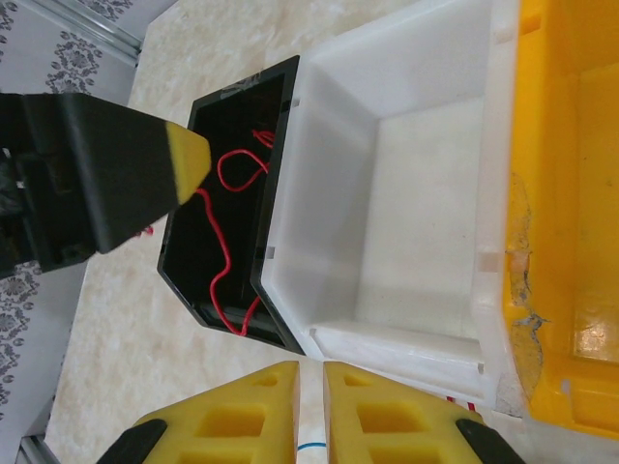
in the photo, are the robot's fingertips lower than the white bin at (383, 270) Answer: yes
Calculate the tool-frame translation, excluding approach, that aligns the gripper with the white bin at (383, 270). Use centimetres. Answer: 4.8 right, then 5.4 down
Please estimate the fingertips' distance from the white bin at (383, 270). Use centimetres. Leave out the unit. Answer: 16.0
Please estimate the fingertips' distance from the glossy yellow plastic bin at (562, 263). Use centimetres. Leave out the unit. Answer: 12.2
